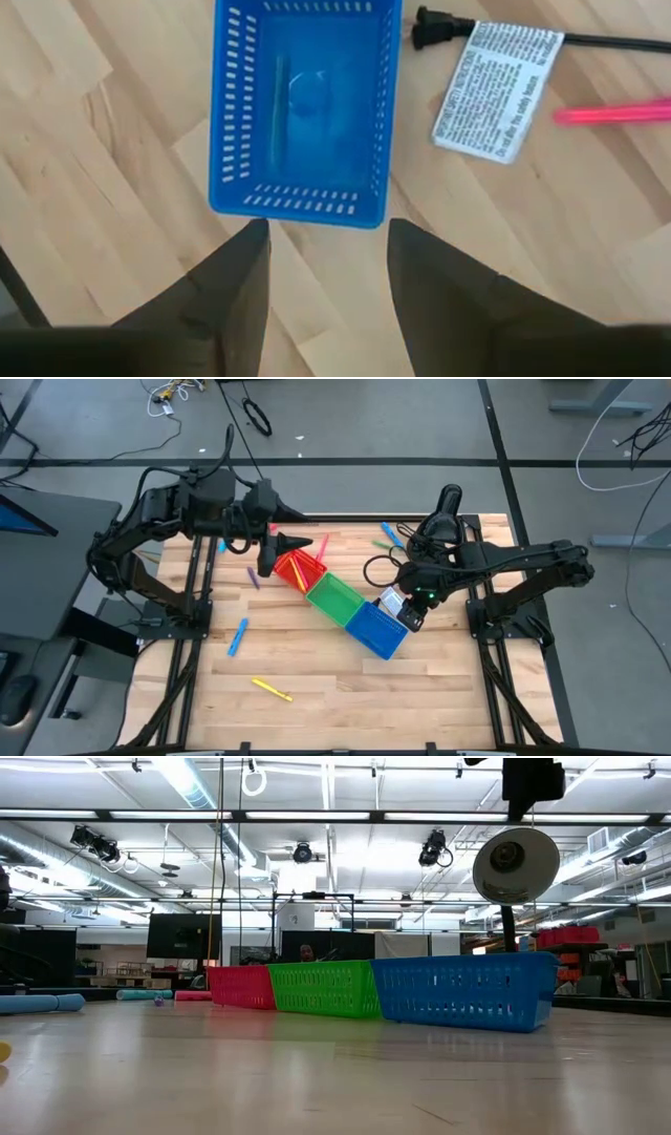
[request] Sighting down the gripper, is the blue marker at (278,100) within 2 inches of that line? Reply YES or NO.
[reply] YES
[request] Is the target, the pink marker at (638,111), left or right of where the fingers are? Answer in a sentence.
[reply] It's right for the pink marker at (638,111).
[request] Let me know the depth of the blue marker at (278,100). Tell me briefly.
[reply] Roughly 13.0 inches from the viewpoint.
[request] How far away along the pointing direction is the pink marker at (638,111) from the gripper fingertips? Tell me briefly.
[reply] Around 6.8 inches to go.
